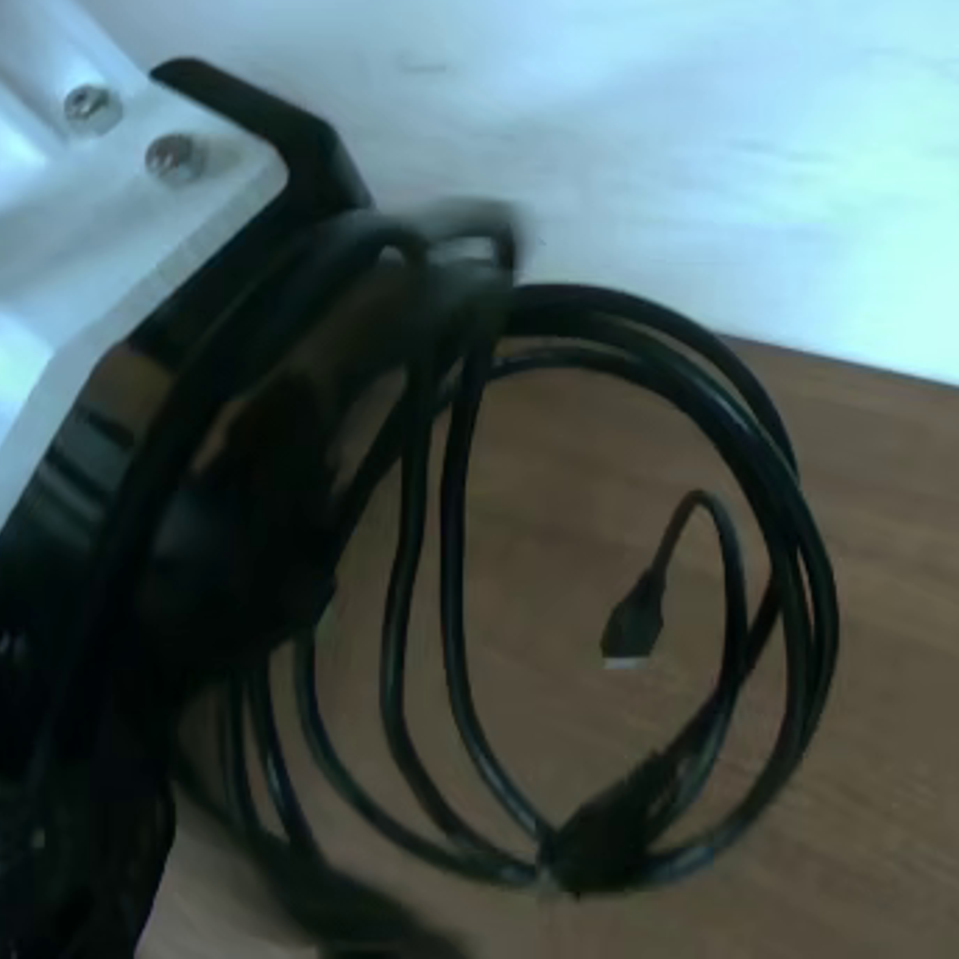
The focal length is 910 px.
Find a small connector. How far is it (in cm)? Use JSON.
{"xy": [634, 625], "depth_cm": 47.1}
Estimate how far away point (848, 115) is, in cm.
38.8
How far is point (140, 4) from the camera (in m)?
0.551
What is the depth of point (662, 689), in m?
0.449
